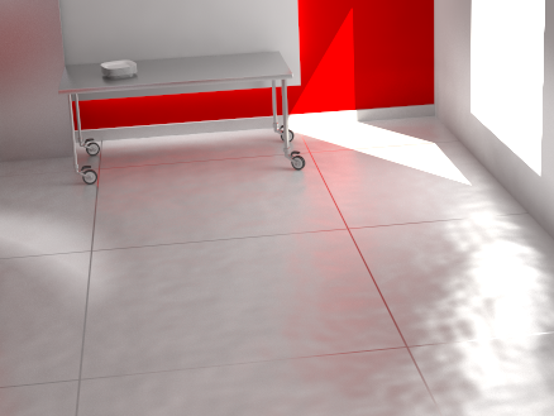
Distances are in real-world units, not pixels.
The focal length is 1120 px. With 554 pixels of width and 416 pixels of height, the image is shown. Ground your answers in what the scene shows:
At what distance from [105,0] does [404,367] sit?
157 inches

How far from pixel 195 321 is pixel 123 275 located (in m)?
0.74

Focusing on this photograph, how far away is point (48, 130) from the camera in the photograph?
8120mm

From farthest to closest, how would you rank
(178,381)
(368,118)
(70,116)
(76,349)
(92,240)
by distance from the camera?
(368,118), (70,116), (92,240), (76,349), (178,381)

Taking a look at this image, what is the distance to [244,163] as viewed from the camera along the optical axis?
7.89m

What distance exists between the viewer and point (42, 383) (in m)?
5.11

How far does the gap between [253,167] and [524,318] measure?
280 cm

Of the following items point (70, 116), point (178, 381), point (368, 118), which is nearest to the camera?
point (178, 381)

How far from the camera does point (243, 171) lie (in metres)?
7.74

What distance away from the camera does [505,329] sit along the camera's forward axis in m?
5.40

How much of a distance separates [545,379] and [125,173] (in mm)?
3743

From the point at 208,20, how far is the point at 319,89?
1.11 meters

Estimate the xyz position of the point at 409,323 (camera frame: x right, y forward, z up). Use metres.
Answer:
(0.64, 5.50, -0.55)

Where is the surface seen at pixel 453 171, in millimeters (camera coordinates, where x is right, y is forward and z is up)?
(1190, 7555, 249)

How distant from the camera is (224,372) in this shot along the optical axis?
16.8 ft

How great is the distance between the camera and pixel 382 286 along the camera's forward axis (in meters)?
5.90

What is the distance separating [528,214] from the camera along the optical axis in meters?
6.76

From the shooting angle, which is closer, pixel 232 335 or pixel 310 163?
pixel 232 335

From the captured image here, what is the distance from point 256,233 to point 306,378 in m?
1.75

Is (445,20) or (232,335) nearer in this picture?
(232,335)

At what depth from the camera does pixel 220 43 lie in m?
8.12

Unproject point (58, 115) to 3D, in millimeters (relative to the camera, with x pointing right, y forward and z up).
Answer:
(-1574, 8087, 668)

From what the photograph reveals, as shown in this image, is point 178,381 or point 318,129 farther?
point 318,129
